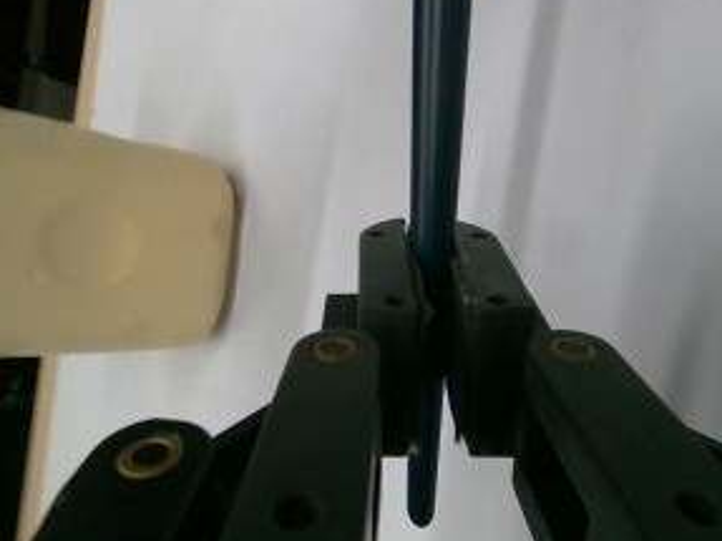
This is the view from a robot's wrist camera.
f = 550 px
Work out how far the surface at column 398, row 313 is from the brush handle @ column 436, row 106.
1.2 inches.

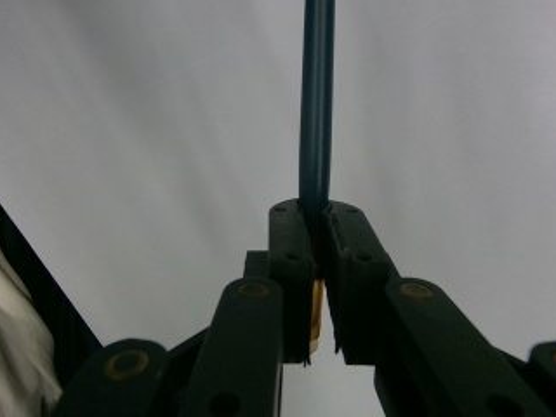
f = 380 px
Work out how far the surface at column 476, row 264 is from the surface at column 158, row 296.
6.3 inches.

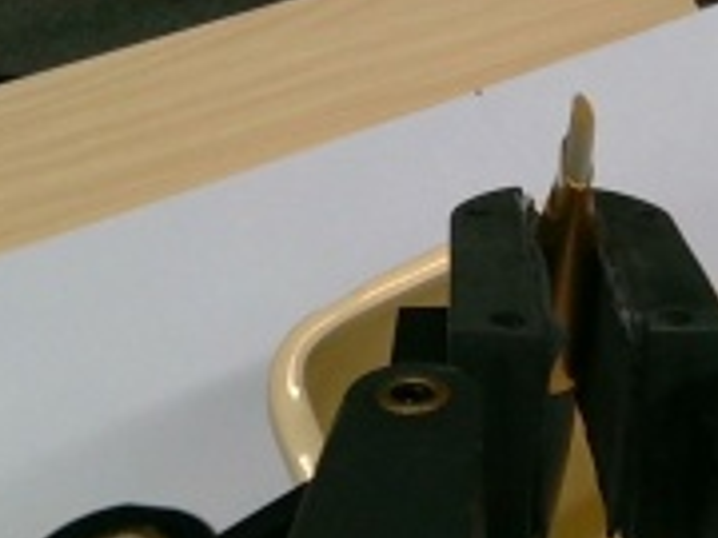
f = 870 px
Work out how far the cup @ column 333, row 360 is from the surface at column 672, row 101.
8.5 inches.

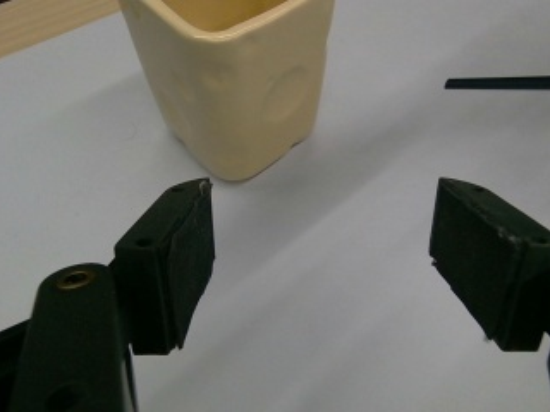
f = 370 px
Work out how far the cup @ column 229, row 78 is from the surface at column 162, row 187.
4.2 inches.

